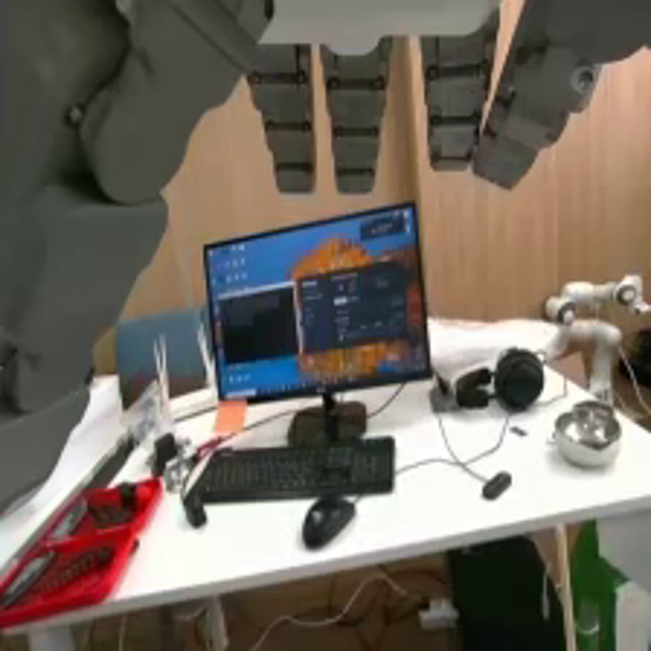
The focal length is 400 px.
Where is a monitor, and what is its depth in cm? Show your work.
Pixel: (329, 306)
Edge pixels: (210, 317), (423, 292)
Apparent span = √((423 - 210)² + (317 - 292)²) = 214 px
Actual span ≈ 54.1 cm
Depth = focal length × actual span / apparent span = 400 × 54.1 / 214 = 101.1 cm
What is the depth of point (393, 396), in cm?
110.3
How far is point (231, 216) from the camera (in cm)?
263.8
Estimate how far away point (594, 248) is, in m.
2.544
